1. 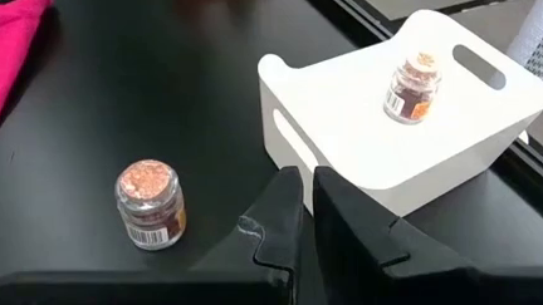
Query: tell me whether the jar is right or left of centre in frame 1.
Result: Left.
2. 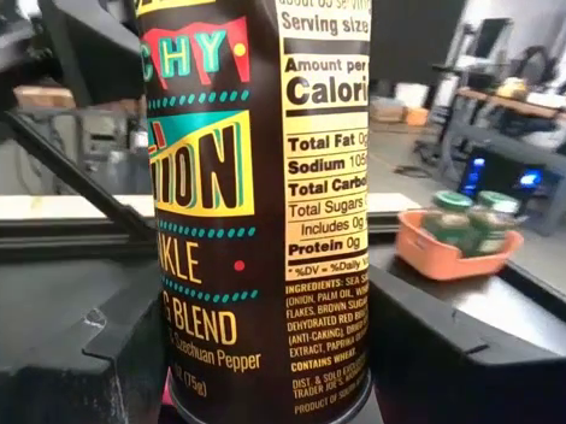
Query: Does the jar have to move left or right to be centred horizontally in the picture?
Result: Left.
